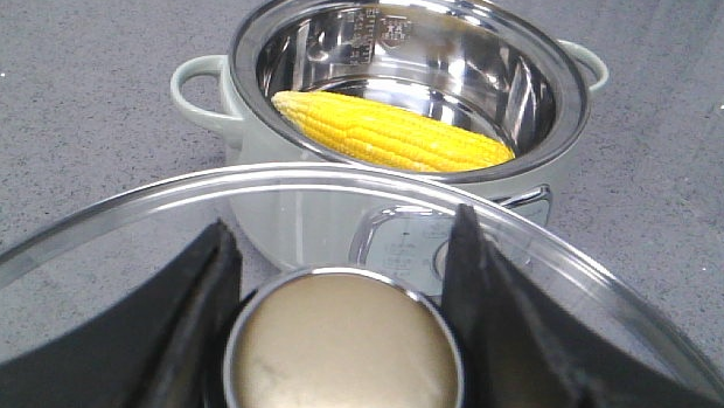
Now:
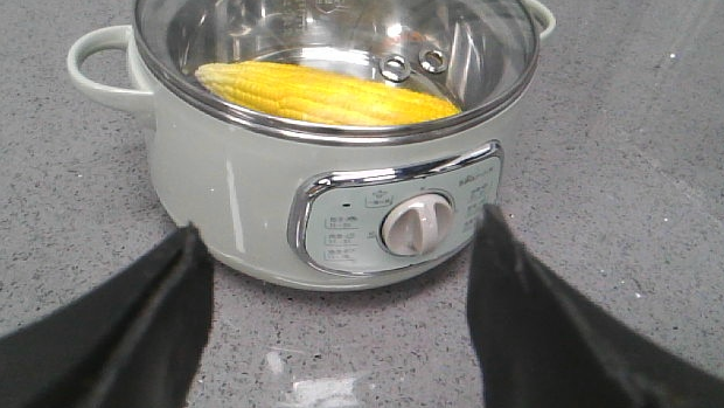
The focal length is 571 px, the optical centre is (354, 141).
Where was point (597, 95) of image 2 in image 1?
[644, 141]
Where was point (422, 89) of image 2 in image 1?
[477, 129]
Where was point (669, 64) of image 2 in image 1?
[719, 116]
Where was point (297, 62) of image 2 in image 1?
[363, 93]
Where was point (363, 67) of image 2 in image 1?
[424, 101]
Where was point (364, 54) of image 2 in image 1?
[426, 89]
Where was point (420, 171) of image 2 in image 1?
hidden
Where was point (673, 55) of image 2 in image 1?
[723, 106]
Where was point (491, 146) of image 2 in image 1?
[541, 190]
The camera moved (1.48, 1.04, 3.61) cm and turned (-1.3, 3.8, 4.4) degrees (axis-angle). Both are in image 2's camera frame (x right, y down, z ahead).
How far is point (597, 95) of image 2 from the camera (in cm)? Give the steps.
Same point in image 1: (644, 141)
Lens distortion: small
With the camera's turn undone = (644, 141) rotated by (1.3, -3.8, -4.4) degrees = (597, 108)
Parallax in y = 108 - 95 = 13 px
Pixels from centre = 108 - 141 = -33 px
Depth = (focal length * move down - pixels from centre * move ahead) / parallax = (571 * 1.04 - (-33) * 3.61) / 13 = (593.84 - (-119.13)) / 13 = 712.97 / 13 = 54.8 cm
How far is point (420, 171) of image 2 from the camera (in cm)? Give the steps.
Same point in image 1: hidden, so can't triangulate
Depth by eye ~ 28.0 cm
